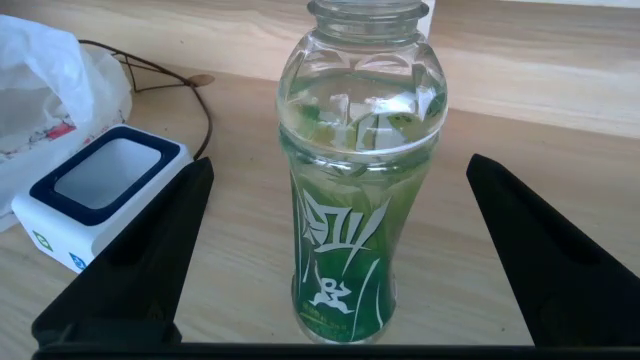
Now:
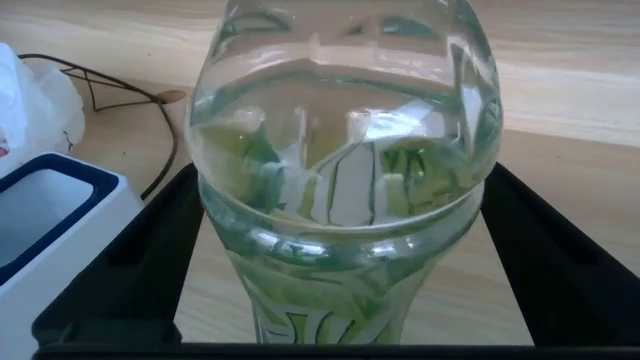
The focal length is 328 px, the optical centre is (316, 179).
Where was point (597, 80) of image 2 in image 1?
[580, 75]
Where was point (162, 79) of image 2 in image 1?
[193, 64]
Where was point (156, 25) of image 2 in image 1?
[190, 15]
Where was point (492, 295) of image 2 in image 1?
[472, 247]
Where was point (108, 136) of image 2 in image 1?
[150, 114]
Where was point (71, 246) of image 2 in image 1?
[149, 196]
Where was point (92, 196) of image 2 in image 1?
[161, 159]
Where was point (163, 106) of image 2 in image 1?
[195, 89]
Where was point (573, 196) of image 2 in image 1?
[551, 175]
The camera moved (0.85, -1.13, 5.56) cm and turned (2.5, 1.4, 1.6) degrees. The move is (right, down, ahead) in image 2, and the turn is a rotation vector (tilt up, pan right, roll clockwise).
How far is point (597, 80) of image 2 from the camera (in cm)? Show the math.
Same point in image 1: (580, 75)
Lens distortion: small
With the camera's turn undone = (580, 75) rotated by (-2.5, -1.4, -1.6) degrees = (561, 85)
Shift in x = 561 - 597 = -36 px
Pixels from centre = 561 - 316 = 245 px
Depth = (focal length × move right - pixels from centre × move ahead) / shift = (328 × 0.85 - 245 × 5.56) / (-36) = (278.8 - 1362.2) / (-36) = -1083.4 / (-36) = 30.1 cm
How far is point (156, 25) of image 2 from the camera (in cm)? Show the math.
Same point in image 1: (190, 15)
Lens distortion: small
With the camera's turn undone = (190, 15) rotated by (-2.5, -1.4, -1.6) degrees = (179, 35)
Shift in x = 179 - 156 = 23 px
Pixels from centre = 179 - 316 = -137 px
Depth = (focal length × move right - pixels from centre × move ahead) / shift = (328 × 0.85 - (-137) × 5.56) / 23 = (278.8 - (-761.72)) / 23 = 1040.52 / 23 = 45.2 cm
